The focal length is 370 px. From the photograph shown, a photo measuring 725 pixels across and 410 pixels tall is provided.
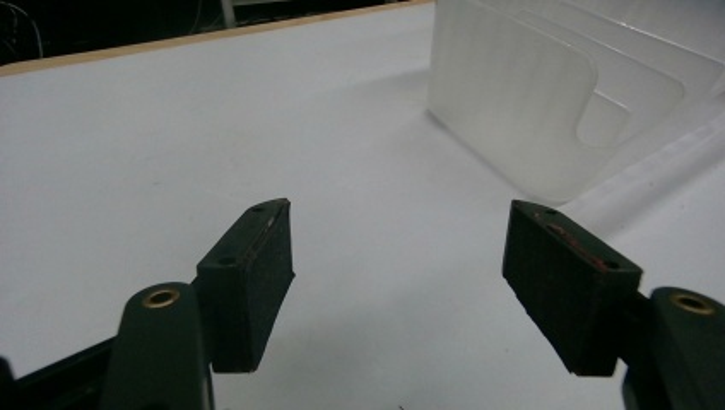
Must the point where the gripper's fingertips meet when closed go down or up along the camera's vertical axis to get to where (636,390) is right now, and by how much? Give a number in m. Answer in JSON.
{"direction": "down", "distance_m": 0.025}

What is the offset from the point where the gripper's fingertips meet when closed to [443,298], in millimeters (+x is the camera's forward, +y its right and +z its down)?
(66, 29, 39)

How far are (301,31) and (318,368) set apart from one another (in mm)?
325

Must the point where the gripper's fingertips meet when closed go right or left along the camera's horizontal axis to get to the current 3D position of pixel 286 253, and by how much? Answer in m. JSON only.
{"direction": "left", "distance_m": 0.030}

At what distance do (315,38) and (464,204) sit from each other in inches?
9.37

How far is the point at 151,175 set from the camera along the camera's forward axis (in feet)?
0.733

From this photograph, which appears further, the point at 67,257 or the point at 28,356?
the point at 67,257

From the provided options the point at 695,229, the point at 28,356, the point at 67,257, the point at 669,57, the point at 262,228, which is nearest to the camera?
the point at 262,228

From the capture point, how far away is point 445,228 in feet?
0.685

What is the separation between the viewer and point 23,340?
0.154 m

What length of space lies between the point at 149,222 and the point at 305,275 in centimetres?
9.2

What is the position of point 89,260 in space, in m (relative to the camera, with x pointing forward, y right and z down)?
(0.182, -0.134, 0.028)

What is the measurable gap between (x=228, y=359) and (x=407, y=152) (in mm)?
199

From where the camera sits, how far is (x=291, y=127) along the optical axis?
0.864 ft

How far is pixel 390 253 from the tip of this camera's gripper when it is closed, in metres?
0.085

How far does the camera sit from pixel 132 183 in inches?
8.57

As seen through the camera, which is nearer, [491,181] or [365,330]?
[365,330]

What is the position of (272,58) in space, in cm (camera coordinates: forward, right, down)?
(32.7, -7.8, -12.9)

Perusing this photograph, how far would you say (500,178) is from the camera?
23.9 cm

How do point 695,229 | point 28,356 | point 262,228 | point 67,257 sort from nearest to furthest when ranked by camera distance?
point 262,228, point 28,356, point 67,257, point 695,229

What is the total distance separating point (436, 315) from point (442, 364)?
0.023 m

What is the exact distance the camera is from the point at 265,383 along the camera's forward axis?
5.83 inches

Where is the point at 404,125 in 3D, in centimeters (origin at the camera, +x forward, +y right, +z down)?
(27.2, 3.2, -5.8)

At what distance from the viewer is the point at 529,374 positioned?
157mm

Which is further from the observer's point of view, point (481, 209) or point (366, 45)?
point (366, 45)

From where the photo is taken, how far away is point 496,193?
0.230 m

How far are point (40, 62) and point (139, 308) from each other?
0.361m
